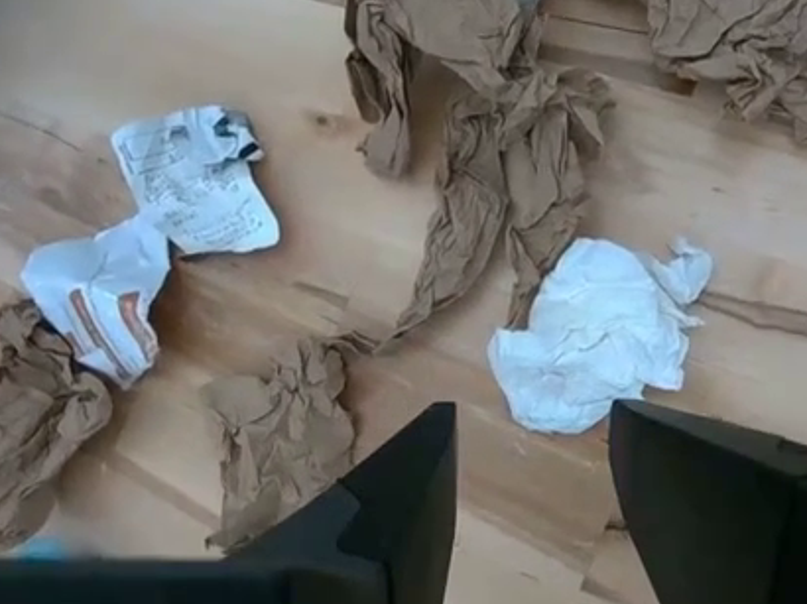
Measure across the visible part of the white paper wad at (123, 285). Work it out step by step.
Actual span ~ 6.2 cm
Edges: (62, 333), (168, 251)
Span in pixels = sqrt((168 - 62)**2 + (333 - 251)**2) = 134 px
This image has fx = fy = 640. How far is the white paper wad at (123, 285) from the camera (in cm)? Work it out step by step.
Depth = focal length * actual span / span in pixels = 640 * 6.2 / 134 = 29.6 cm
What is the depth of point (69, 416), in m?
0.276
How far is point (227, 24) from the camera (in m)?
0.298
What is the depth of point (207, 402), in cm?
26.9
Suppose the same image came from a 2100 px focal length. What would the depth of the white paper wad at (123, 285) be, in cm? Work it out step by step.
Depth = focal length * actual span / span in pixels = 2100 * 6.2 / 134 = 97.2 cm
